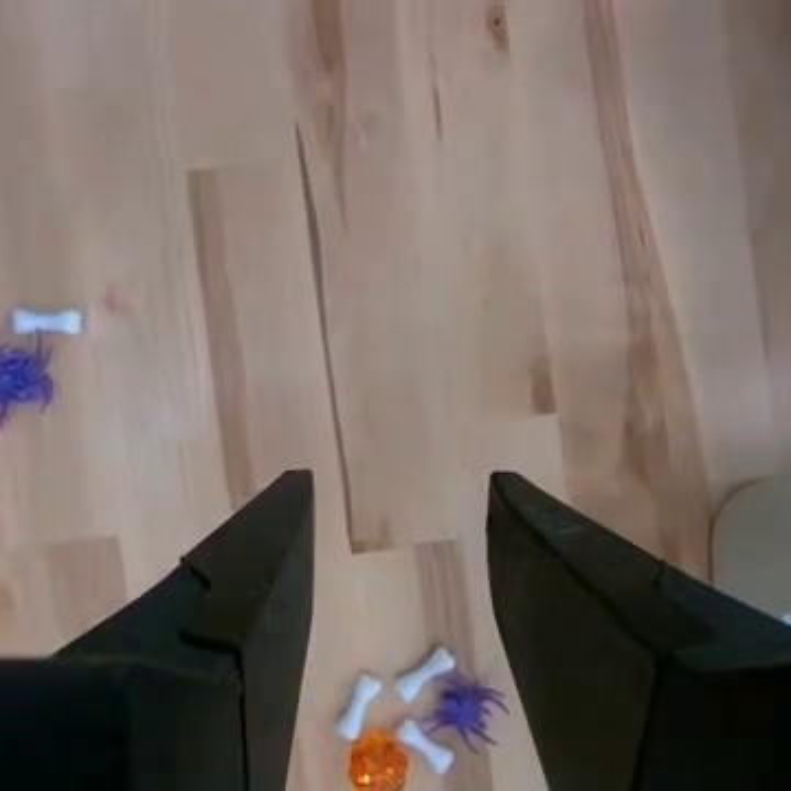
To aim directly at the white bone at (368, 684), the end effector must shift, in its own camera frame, down.
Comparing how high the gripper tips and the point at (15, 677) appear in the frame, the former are higher.
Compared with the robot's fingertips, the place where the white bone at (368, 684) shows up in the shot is lower.
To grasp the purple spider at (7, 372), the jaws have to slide left.
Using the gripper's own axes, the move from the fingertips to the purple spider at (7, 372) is 13.7 cm to the left, 3.2 cm down and 15.5 cm forward.
